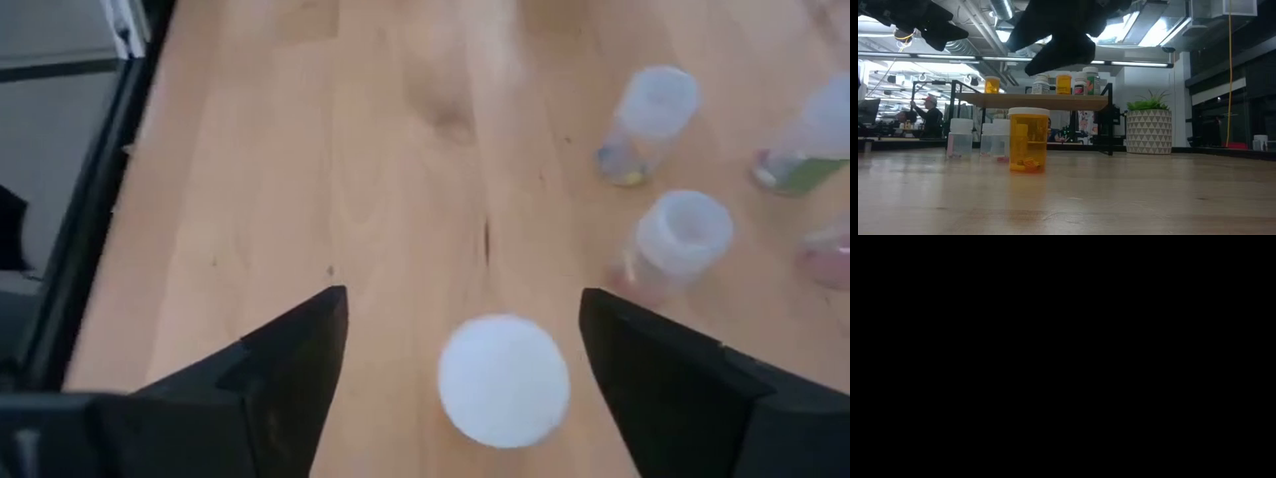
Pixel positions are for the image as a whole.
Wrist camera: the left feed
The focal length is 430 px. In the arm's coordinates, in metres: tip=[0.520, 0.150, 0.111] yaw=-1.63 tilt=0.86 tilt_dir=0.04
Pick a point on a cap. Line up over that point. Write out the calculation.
Cap: at (503, 378)
Going straight down, the gripper lands at: (468, 355)
Offset right in the image ≈ 0.012 m
Offset up in the image ≈ -0.008 m
Image right, in the arm's axes = (cos(yaw), sin(yaw)) = (cos(-1.63), sin(-1.63)) = (-0.059, -0.998)
Image up, in the arm's axes = (-sin(yaw), cos(yaw)) = (0.998, -0.059)
Move = offset right × image right + offset up × image up = 0.012 × (-0.059, -0.998) + (-0.008) × (0.998, -0.059) = (-0.009, -0.012) m
New position = tip + move = (0.520, 0.150) + (-0.009, -0.012) = (0.511, 0.138) m
Length of the move = √((-0.009)² + (-0.012)²) = 0.015 m
Lined up before the move (within 0.02 m)? 0.015 < 0.02, so yes
